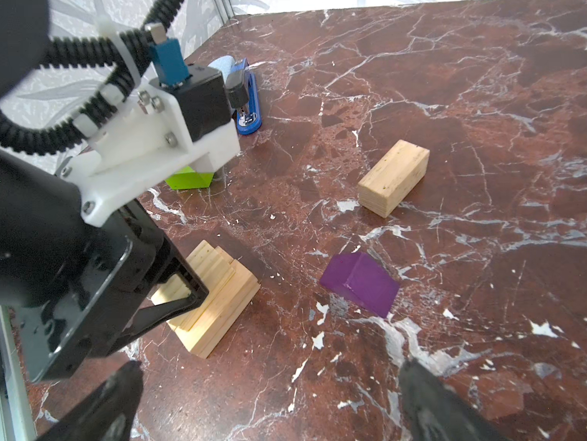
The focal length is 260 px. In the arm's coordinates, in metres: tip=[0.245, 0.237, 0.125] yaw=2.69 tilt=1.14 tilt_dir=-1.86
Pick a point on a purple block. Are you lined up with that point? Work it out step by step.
Purple block: pixel (356, 278)
Spot straight below the gripper: (320, 402)
Error right in the image ≈ 0.041 m
Error up in the image ≈ 0.070 m
Image right, in the arm's axes = (cos(yaw), sin(yaw)) = (cos(2.69), sin(2.69)) = (-0.900, 0.436)
Image up, in the arm's axes = (-sin(yaw), cos(yaw)) = (-0.436, -0.900)
Move = error right * image right + error up * image up = 0.041 * (-0.900, 0.436) + 0.070 * (-0.436, -0.900) = (-0.067, -0.045) m
Target = tip + move = (0.245, 0.237) + (-0.067, -0.045) = (0.178, 0.192) m
Distance to move = sqrt((-0.067)^2 + (-0.045)^2) = 0.081 m
Lined up (within 0.02 m)? 0.081 >= 0.02, so no
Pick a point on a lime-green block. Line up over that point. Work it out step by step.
Lime-green block: pixel (182, 183)
Spot straight below the gripper: (320, 402)
Error right in the image ≈ -0.151 m
Error up in the image ≈ 0.237 m
Image right, in the arm's axes = (cos(yaw), sin(yaw)) = (cos(2.69), sin(2.69)) = (-0.900, 0.436)
Image up, in the arm's axes = (-sin(yaw), cos(yaw)) = (-0.436, -0.900)
Move = error right * image right + error up * image up = -0.151 * (-0.900, 0.436) + 0.237 * (-0.436, -0.900) = (0.033, -0.279) m
Target = tip + move = (0.245, 0.237) + (0.033, -0.279) = (0.278, -0.042) m
Distance to move = sqrt(0.033^2 + (-0.279)^2) = 0.281 m
Lined up before moving (within 0.02 m)? 0.281 >= 0.02, so no
